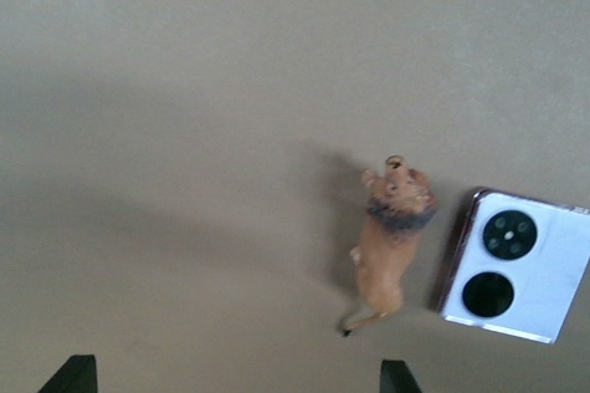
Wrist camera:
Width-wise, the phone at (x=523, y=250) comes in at 7.7 cm.
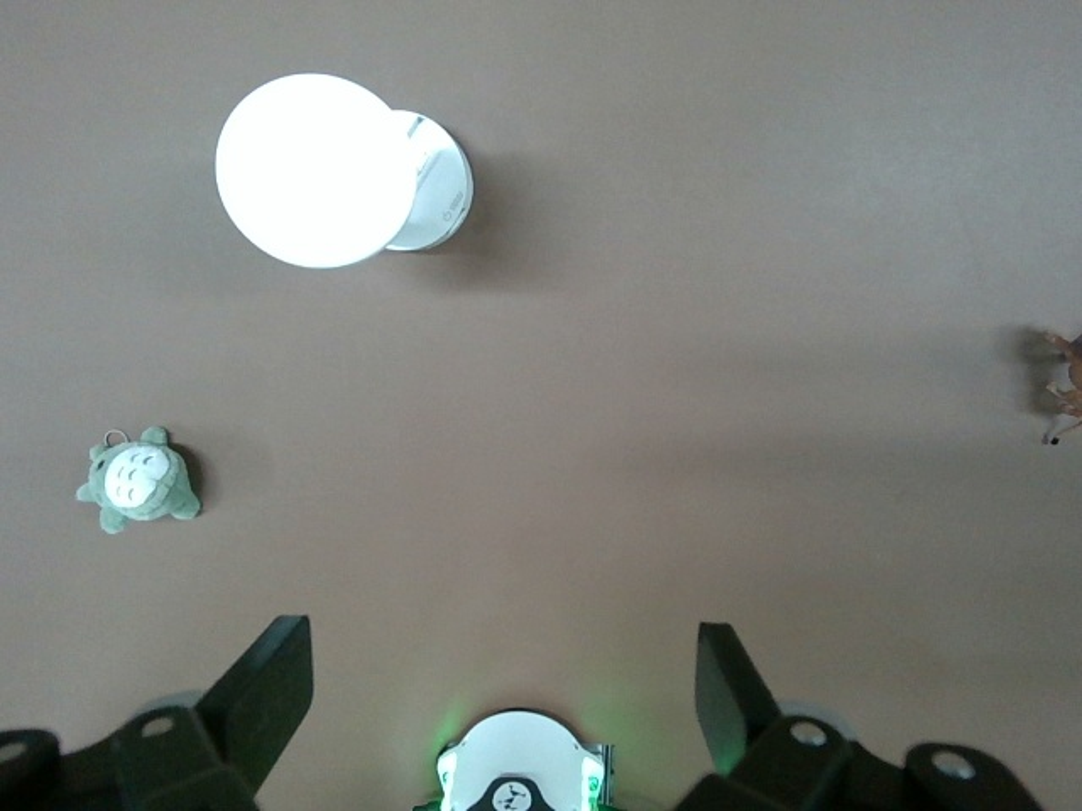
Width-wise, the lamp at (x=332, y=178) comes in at 11.1 cm.
